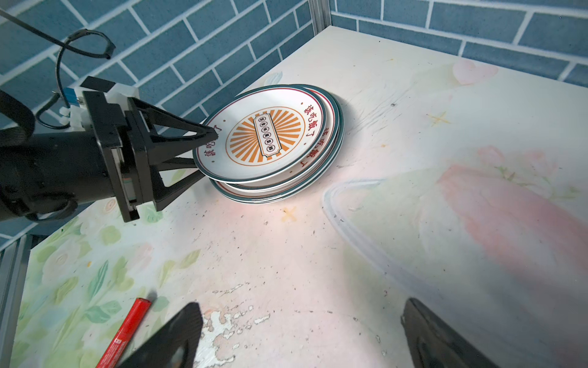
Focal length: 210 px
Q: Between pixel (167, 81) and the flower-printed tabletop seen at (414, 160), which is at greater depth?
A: pixel (167, 81)
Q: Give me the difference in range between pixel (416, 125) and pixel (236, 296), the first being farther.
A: 4.6 cm
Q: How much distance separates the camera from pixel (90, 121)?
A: 17.3 cm
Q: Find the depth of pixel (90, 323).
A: 25.6 cm
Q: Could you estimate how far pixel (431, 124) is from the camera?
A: 26.3 cm
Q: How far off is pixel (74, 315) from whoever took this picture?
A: 26.9 cm
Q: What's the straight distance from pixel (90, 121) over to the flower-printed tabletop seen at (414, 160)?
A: 32.0 cm
